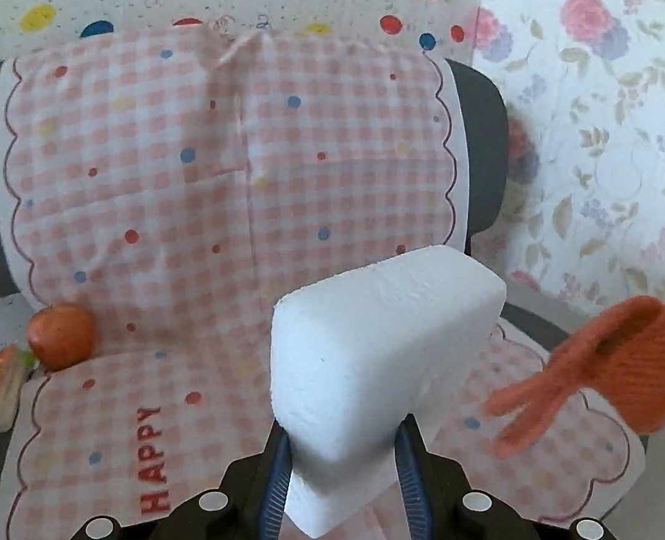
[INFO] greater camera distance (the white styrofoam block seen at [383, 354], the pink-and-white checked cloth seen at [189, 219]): The pink-and-white checked cloth.
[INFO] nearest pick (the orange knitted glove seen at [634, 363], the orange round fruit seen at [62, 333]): The orange knitted glove.
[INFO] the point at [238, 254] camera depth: 43 centimeters.
